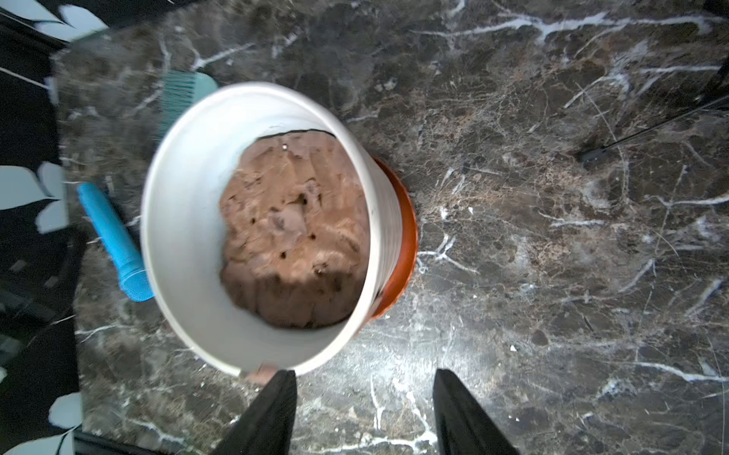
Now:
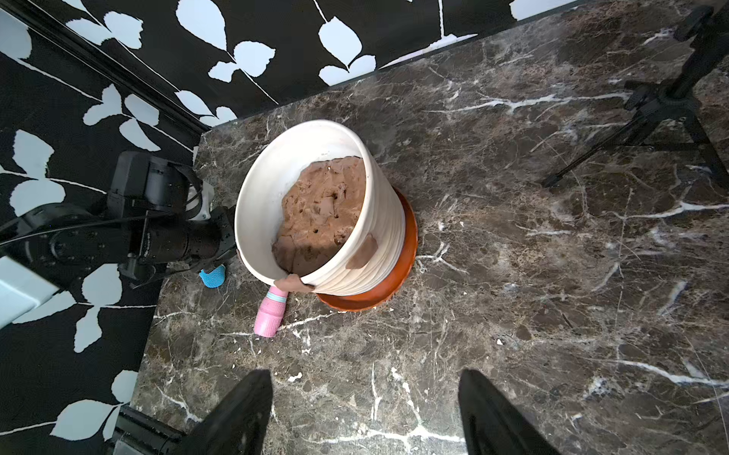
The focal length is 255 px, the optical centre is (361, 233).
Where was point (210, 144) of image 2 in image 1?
[74, 75]
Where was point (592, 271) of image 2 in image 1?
[622, 269]
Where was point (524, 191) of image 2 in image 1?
[552, 166]
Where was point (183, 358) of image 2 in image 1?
[134, 378]
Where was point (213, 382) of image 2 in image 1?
[182, 402]
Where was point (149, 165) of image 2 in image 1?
moved
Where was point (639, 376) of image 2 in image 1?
[654, 376]
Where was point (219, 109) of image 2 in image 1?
[67, 10]
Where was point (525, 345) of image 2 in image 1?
[541, 351]
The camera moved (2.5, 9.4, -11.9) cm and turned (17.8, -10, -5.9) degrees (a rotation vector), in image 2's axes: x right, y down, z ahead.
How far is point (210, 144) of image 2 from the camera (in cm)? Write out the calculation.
Same point in image 1: (74, 75)
Lens distortion: small, but non-square pixels can throw off triangulation
Depth ~ 75.3 cm
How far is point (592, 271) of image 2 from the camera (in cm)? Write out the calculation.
Same point in image 1: (622, 269)
Lens distortion: small
With the camera's turn undone = (622, 269) rotated by (-17.8, 10, 5.9) degrees = (773, 422)
Shift in x = 773 - 592 = 181 px
Pixels from centre = 773 - 361 = 412 px
Depth = (focal length * move right - pixels from centre * move ahead) / shift = (255 * 2.5 - 412 * (-11.9)) / 181 = (637.5 - (-4902.8)) / 181 = 5540.3 / 181 = 30.6 cm
